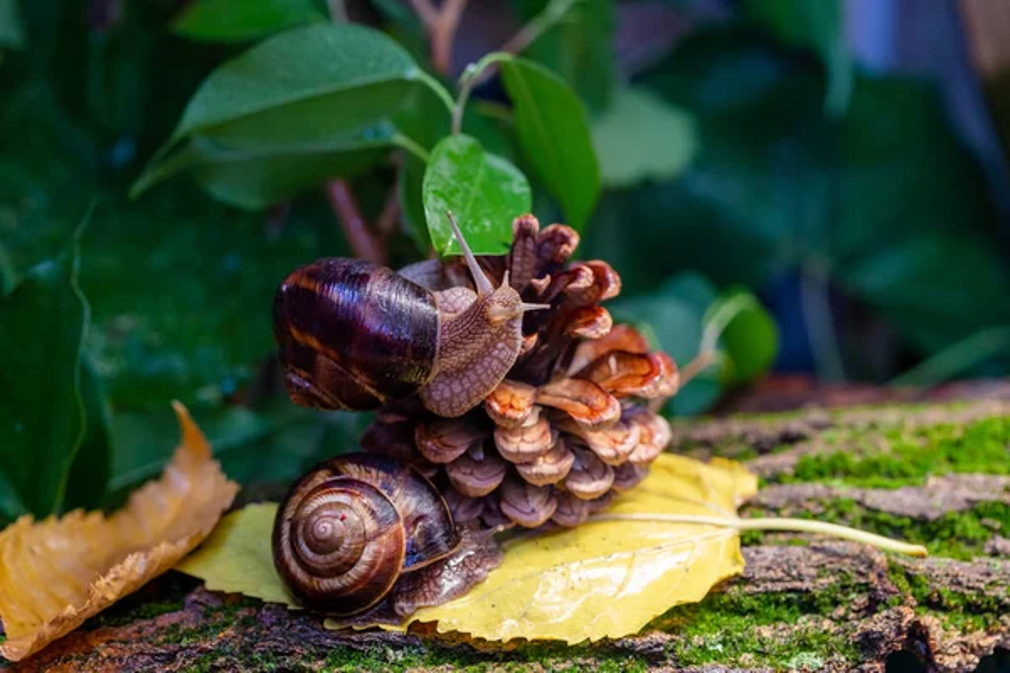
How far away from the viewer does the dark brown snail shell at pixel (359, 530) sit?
0.214 meters
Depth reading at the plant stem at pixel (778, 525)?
0.238 meters
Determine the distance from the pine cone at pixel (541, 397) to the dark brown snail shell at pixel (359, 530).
0.043 meters
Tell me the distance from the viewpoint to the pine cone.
0.231 meters
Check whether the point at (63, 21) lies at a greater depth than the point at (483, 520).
yes
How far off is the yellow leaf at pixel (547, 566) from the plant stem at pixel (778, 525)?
0.048 meters
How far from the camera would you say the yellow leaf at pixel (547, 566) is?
0.224 meters
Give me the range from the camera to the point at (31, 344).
0.250 meters
